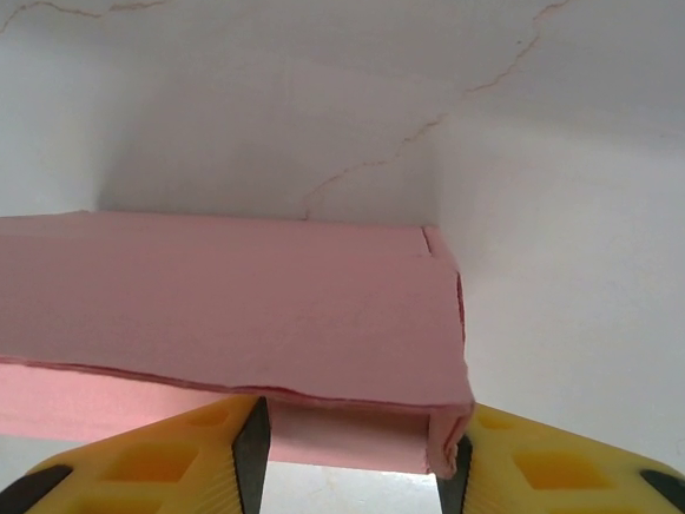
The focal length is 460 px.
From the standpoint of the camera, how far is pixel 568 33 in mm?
165

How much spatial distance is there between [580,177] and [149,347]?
0.521 ft

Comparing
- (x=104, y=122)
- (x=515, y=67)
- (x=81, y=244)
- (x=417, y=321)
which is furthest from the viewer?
(x=104, y=122)

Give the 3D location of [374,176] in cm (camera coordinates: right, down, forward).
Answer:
(1.3, -3.3, 18.7)

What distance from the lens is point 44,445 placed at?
24.0cm

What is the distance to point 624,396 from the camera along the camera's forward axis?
181 mm

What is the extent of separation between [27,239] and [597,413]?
0.694 ft

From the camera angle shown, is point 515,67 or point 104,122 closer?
point 515,67

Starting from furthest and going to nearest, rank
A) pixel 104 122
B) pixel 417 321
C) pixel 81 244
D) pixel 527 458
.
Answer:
pixel 104 122 > pixel 81 244 > pixel 417 321 > pixel 527 458

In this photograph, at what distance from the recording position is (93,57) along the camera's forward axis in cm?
20.1

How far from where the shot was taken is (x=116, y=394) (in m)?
0.091

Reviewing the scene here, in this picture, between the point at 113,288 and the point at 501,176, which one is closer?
the point at 113,288

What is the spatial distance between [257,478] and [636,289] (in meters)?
0.157

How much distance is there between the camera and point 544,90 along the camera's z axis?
17.0 cm

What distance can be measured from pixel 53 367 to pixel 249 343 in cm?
3.6

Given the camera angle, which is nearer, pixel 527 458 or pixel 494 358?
pixel 527 458

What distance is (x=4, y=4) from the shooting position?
20.6 cm

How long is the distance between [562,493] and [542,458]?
0.012 m

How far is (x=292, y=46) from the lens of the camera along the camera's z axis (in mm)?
185

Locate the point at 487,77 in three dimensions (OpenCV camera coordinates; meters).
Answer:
(0.055, -0.068, 0.173)

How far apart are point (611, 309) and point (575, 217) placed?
38mm

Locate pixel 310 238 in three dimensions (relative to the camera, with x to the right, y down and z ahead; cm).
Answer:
(-1.0, -0.6, 15.3)

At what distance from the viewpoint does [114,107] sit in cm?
20.3
